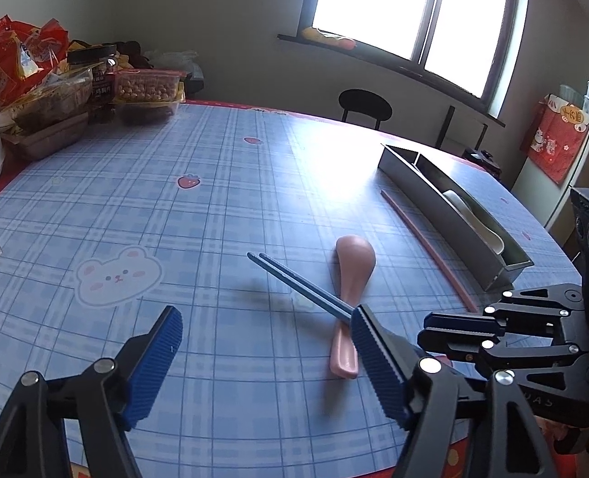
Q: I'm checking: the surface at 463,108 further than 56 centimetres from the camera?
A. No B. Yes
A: B
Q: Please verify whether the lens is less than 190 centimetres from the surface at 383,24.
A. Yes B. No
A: A
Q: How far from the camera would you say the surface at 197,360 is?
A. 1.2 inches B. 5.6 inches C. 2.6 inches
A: B
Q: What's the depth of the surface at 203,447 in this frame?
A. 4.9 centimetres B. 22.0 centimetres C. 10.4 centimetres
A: C
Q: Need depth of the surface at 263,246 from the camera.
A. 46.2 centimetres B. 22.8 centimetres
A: B
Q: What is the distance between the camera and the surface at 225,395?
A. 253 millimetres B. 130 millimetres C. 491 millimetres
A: B
